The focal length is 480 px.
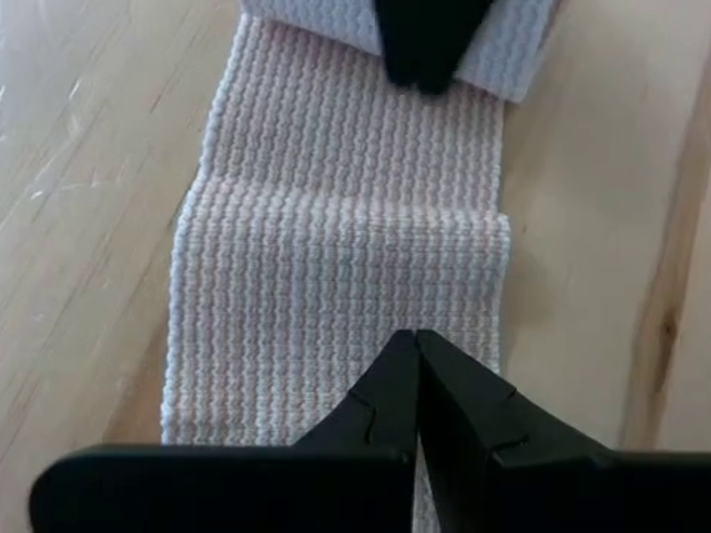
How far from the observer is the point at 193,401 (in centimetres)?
10.1

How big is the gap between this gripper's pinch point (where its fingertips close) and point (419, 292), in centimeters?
1.4

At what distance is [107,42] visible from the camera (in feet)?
0.402

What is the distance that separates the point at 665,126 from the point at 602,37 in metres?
0.031

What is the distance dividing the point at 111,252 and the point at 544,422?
3.74 inches

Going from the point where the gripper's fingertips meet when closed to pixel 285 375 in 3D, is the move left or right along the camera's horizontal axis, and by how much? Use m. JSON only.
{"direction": "left", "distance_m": 0.028}

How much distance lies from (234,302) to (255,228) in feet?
0.056

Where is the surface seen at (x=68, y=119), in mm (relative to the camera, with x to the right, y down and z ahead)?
(-69, -35, 116)

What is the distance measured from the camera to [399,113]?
0.122m

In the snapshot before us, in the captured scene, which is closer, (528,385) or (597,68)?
(528,385)

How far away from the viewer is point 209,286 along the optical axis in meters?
0.105

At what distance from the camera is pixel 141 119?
11.8 cm

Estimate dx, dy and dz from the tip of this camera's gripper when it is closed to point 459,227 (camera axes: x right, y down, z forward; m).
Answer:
(0.012, -0.029, 0.003)

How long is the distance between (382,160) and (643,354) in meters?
0.078

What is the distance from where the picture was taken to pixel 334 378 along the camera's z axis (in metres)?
0.105

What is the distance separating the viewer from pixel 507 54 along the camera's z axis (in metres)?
0.117

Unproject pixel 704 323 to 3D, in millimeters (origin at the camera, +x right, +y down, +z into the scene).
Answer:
(85, 14, 114)

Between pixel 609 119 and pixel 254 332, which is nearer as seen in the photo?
pixel 254 332

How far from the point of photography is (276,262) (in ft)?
0.351

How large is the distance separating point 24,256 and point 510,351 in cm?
11.1

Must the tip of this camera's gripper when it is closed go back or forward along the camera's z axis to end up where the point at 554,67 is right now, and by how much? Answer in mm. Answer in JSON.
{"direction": "forward", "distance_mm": 21}

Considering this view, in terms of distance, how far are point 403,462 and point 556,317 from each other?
8.9cm

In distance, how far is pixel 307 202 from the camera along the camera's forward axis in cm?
11.3

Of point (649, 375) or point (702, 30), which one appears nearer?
point (649, 375)

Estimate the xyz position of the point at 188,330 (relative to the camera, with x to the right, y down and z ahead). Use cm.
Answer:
(-3.6, 1.4, 10.4)
